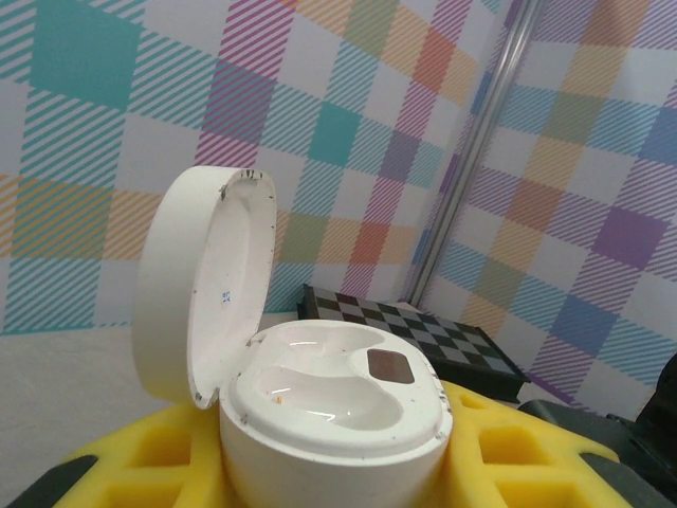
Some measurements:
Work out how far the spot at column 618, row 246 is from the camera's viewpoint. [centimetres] 73.0 centimetres
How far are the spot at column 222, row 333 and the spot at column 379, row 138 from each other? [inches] 26.8 inches
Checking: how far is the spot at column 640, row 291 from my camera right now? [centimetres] 70.6 centimetres
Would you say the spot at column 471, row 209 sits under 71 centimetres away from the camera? No
